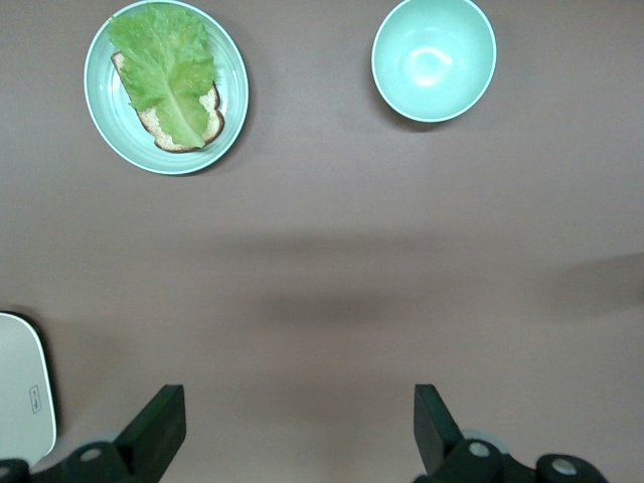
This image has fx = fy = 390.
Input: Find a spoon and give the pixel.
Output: Spoon not visible
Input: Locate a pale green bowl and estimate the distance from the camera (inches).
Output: (434, 57), 18.2 inches
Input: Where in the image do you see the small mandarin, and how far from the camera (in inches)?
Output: Not in frame
